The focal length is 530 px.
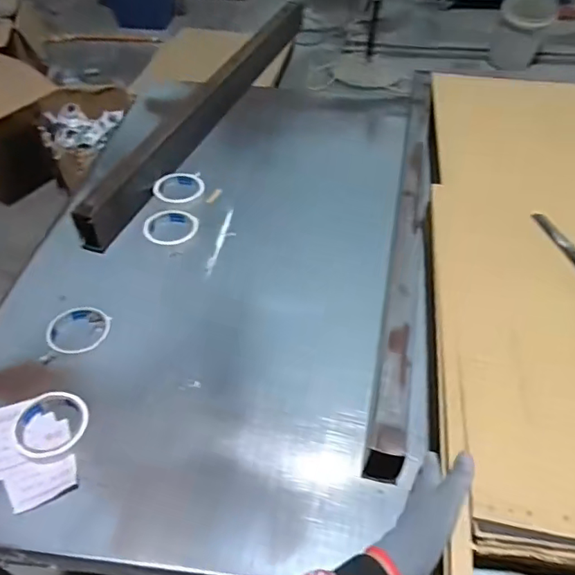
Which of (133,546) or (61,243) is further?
(61,243)

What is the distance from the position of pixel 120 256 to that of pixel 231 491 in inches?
18.41

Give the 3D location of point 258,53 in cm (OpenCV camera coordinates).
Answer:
(-7.1, -56.5, 129.9)

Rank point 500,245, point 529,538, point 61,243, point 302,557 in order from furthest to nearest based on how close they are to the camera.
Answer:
1. point 61,243
2. point 500,245
3. point 302,557
4. point 529,538

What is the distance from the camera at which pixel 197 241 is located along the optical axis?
931 millimetres

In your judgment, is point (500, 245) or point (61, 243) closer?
point (500, 245)

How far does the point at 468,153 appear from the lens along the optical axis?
3.163 ft

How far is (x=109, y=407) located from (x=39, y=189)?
2164 millimetres

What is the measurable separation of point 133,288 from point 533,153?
743 mm

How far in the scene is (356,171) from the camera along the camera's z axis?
1082 mm

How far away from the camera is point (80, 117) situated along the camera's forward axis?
2521mm

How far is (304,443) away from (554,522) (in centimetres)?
28.9

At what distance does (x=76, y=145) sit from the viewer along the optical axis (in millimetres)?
2352

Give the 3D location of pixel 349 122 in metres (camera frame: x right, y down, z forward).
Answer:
(0.141, -0.372, 1.209)

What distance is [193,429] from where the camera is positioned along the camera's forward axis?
66.1 centimetres

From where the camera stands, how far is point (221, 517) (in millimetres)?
591

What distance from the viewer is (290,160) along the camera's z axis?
3.723 ft

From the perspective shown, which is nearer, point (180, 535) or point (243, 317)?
point (180, 535)

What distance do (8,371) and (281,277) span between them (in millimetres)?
429

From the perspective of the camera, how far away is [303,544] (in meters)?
0.58

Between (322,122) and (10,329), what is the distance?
0.79 metres

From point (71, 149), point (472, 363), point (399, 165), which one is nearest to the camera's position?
point (472, 363)

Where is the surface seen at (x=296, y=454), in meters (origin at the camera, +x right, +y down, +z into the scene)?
(0.011, 0.211, 0.656)
